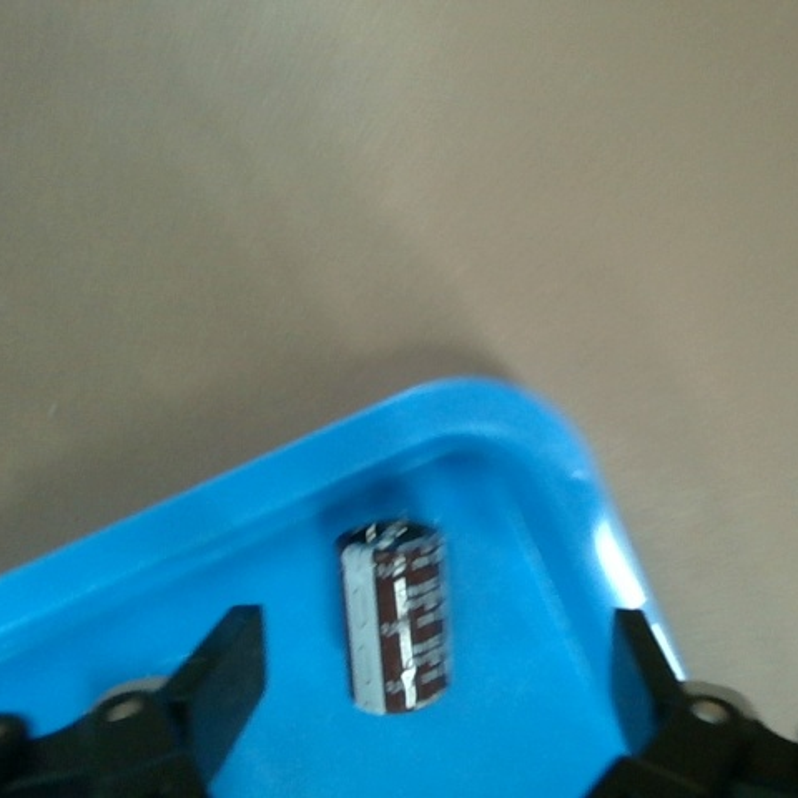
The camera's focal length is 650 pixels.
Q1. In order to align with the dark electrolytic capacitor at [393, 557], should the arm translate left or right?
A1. left

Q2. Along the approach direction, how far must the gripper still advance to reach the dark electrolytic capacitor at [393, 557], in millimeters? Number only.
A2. 17

